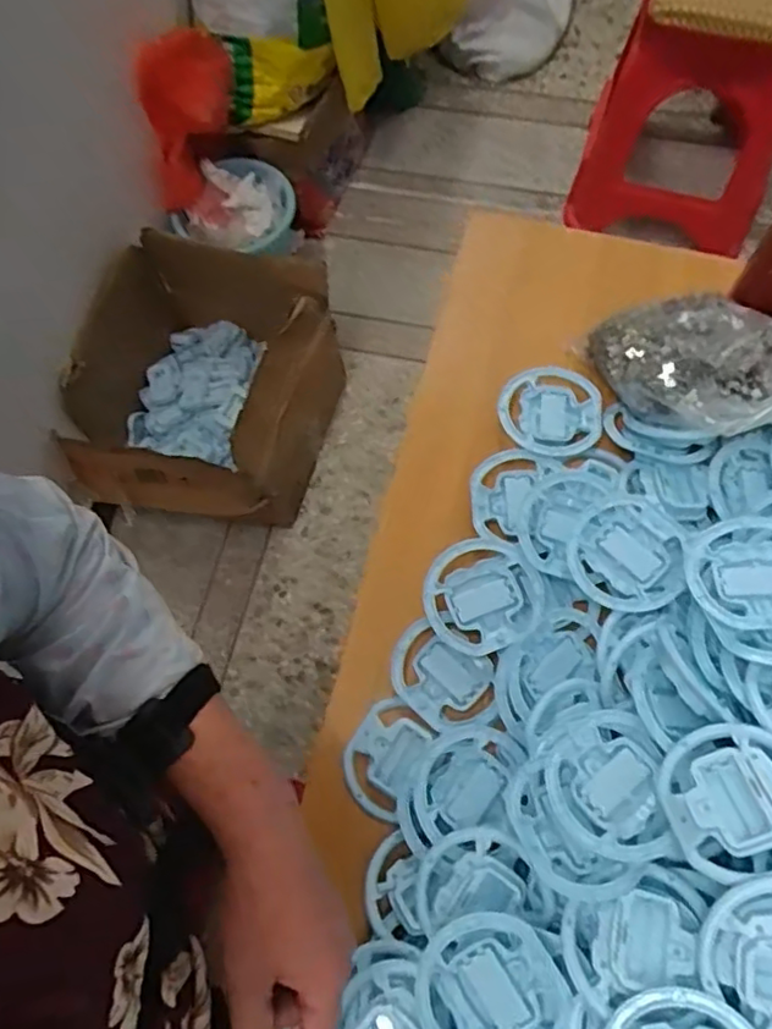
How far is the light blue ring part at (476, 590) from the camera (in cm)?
66.3
